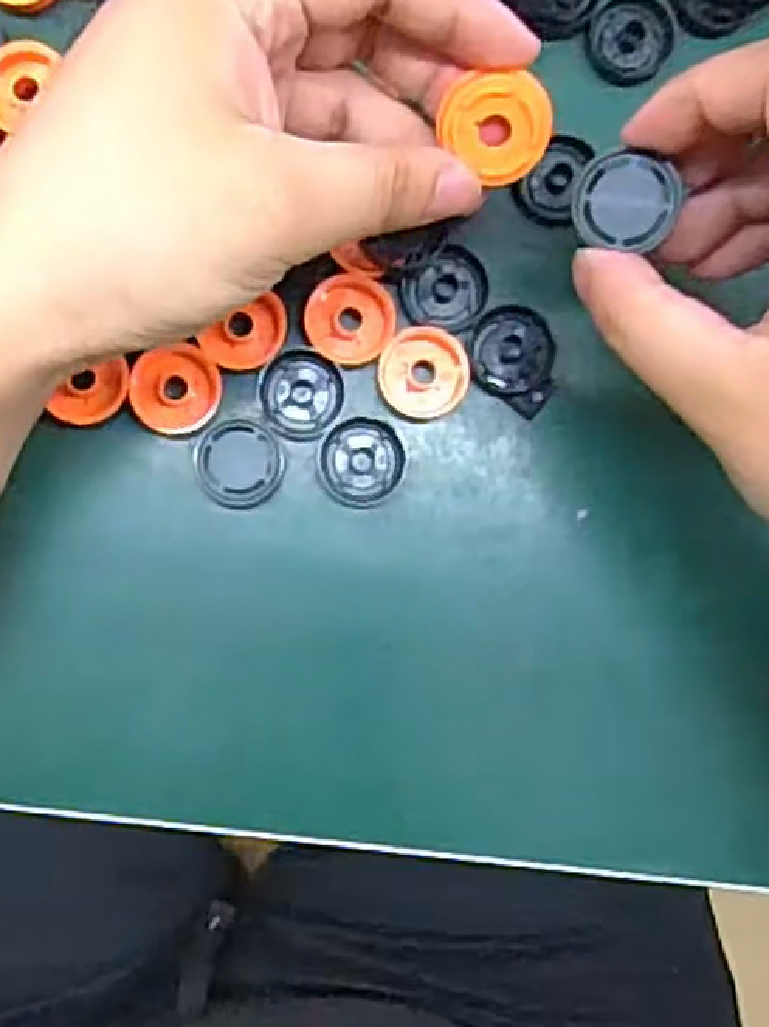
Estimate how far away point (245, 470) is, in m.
0.312
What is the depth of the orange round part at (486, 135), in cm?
26.4
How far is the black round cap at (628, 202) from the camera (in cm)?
26.1
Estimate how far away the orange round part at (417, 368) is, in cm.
31.8
